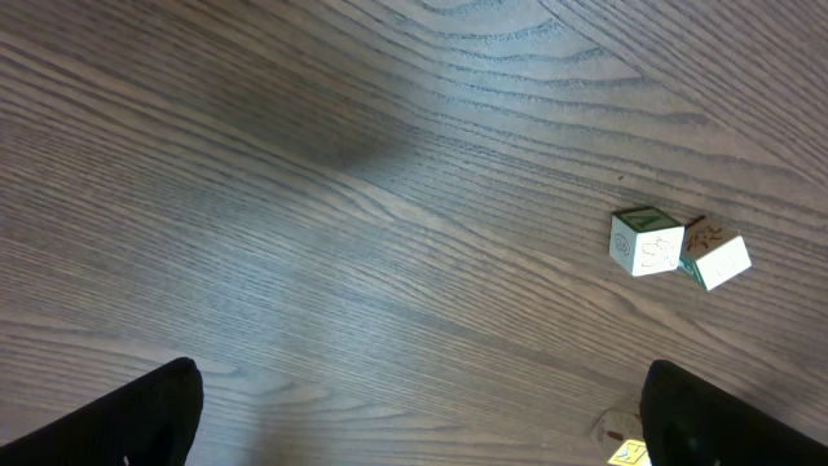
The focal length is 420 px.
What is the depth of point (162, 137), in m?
0.219
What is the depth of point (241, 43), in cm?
20.4
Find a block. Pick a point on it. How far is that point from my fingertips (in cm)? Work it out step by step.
Where the fingertips would meet: pixel (411, 382), depth ≈ 9.5 cm
Block: pixel (648, 233), depth ≈ 24.5 cm
Forward = object depth - fingertip depth = 24.5 - 9.5 = 15.0 cm
Right of the fingertips ≈ 13.7 cm
Down from the fingertips ≈ -3.4 cm
Total distance = sqrt(forward^2 + right^2 + down^2) = sqrt(15.0^2 + 13.7^2 + (-3.4)^2) = 20.6 cm
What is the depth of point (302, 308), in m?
0.276
